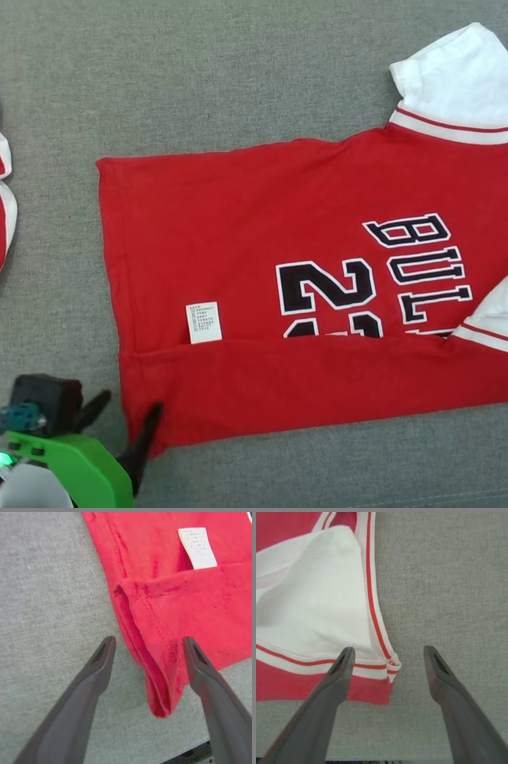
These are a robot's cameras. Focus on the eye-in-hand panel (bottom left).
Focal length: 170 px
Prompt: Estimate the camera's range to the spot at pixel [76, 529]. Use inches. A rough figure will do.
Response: The camera is 5in from the spot at pixel [76, 529].

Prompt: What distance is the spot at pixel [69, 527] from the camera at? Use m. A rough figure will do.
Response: About 0.12m.

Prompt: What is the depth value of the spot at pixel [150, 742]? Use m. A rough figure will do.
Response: About 0.13m.

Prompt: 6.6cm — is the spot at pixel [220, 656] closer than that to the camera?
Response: No.

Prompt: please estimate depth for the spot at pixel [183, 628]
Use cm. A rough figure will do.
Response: It's roughly 12cm from the lens.

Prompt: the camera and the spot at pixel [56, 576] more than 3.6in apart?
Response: Yes.

